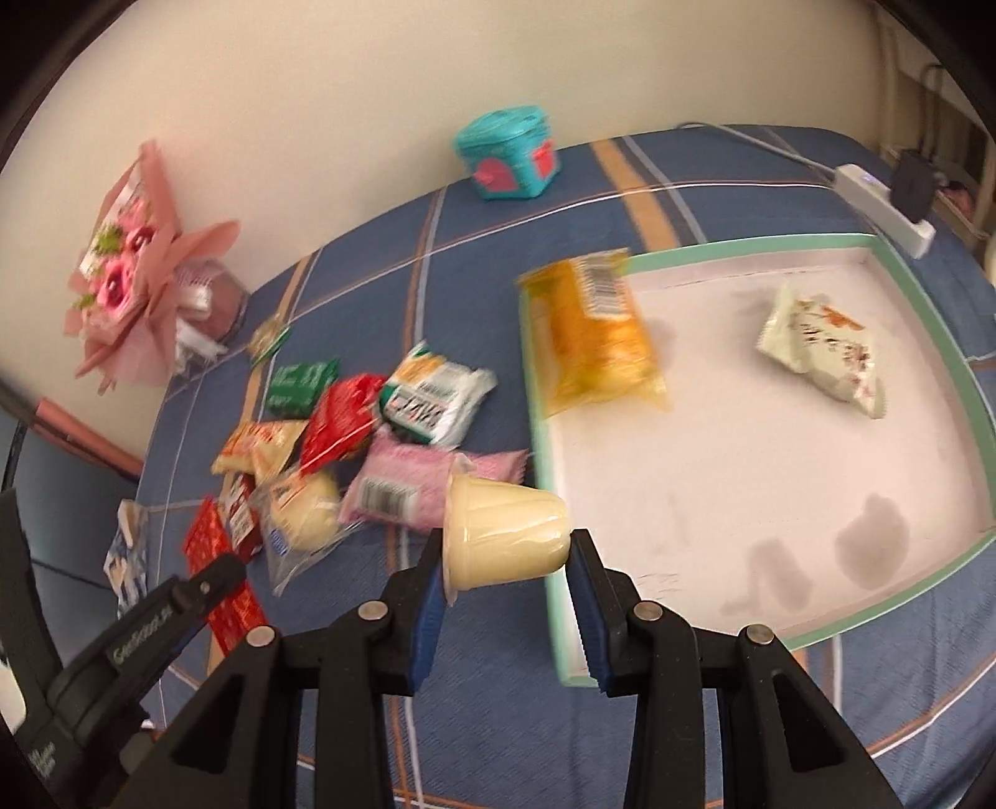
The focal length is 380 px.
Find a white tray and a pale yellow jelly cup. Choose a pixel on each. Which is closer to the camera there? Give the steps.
White tray: pixel (747, 498), depth ≈ 16.5 cm
Pale yellow jelly cup: pixel (508, 536), depth ≈ 10.7 cm
Comparison: 10.7 < 16.5
Closer to the camera: pale yellow jelly cup
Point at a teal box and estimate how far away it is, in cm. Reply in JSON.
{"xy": [511, 153], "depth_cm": 28.2}
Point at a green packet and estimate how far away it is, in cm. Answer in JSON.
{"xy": [302, 389], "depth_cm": 29.1}
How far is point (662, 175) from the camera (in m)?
0.280
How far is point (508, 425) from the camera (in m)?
0.233
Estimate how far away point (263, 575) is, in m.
0.257
